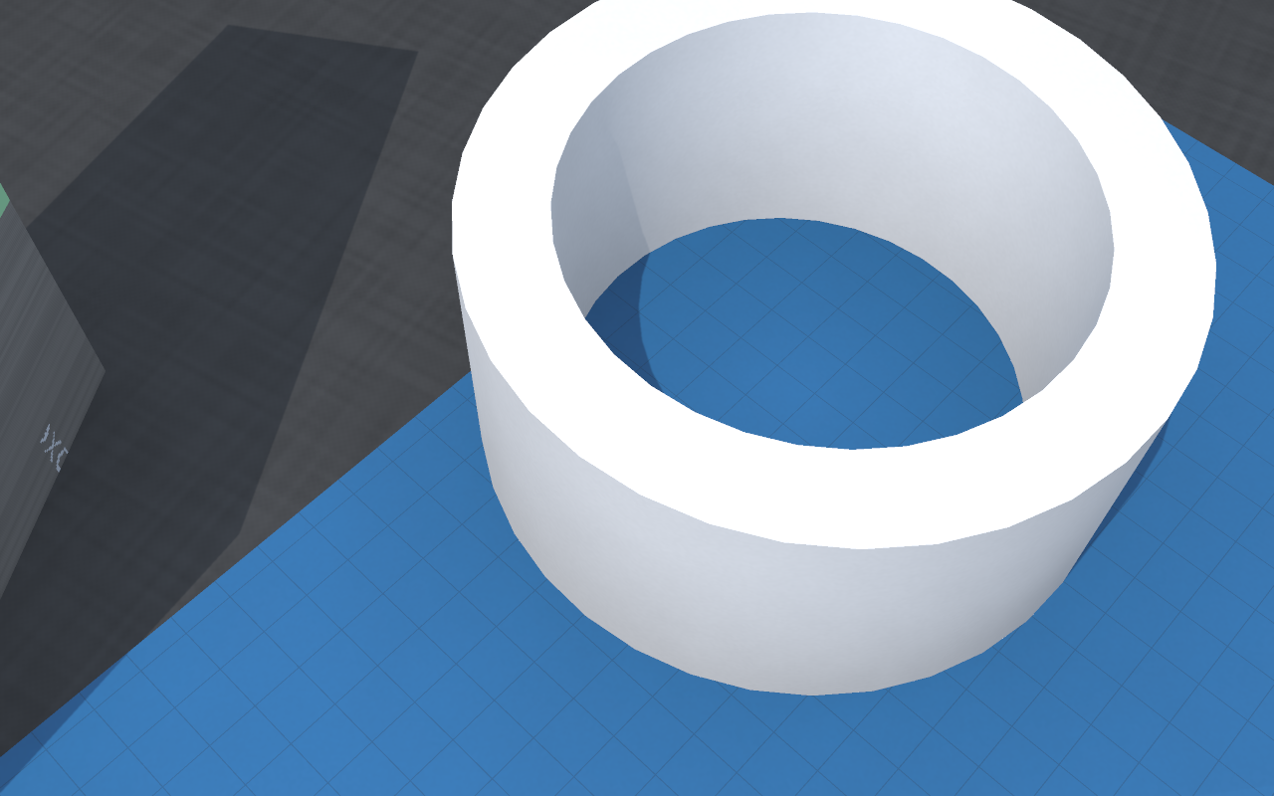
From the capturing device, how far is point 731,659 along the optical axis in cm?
19.5

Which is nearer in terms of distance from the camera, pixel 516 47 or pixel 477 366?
pixel 477 366

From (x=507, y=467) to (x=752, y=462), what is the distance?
0.143 feet

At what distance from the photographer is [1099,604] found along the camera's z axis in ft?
0.692

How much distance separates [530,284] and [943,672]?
0.275 ft

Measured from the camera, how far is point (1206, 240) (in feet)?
0.615

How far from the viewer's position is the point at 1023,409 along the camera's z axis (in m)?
0.173

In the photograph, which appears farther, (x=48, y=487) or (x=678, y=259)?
(x=678, y=259)

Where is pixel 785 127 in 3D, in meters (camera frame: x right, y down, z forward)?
(0.025, -0.045, 0.231)

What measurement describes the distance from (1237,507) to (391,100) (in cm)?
16.6

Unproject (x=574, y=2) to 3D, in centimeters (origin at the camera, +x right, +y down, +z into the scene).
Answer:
(-1.2, -7.9, 28.0)

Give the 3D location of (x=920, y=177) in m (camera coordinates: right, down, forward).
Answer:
(0.047, -0.037, 0.232)

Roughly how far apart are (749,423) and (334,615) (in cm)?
7.2

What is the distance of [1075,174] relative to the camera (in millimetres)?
199

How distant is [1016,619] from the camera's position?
7.99 inches

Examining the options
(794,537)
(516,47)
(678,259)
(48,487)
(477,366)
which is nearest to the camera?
(794,537)

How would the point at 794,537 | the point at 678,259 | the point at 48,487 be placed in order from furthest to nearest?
the point at 678,259
the point at 48,487
the point at 794,537

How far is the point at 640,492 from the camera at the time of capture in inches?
6.53

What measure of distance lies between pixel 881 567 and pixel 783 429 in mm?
62

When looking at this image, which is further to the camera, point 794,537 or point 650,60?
point 650,60

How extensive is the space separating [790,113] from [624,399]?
0.077 m

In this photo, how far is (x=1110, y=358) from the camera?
6.96 inches

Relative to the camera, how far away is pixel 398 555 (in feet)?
0.701
